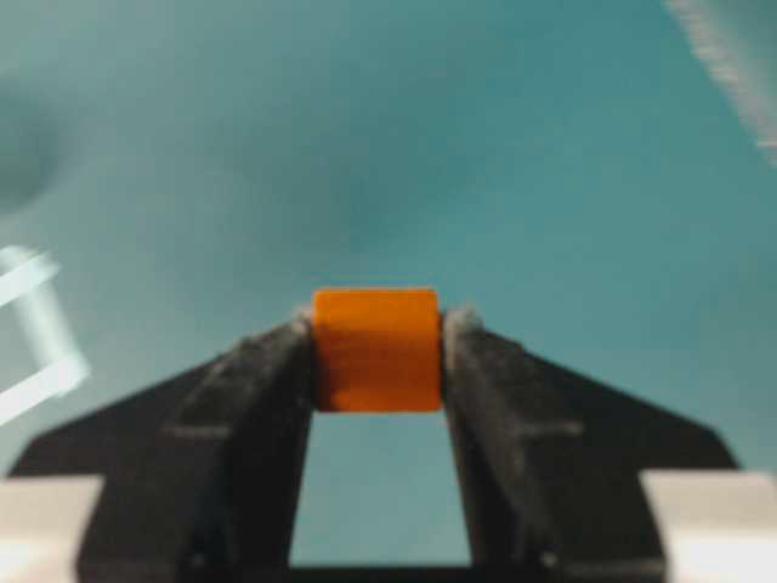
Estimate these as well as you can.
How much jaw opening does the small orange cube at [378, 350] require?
2.2 cm
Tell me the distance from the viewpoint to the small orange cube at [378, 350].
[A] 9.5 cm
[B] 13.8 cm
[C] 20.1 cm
[B] 13.8 cm
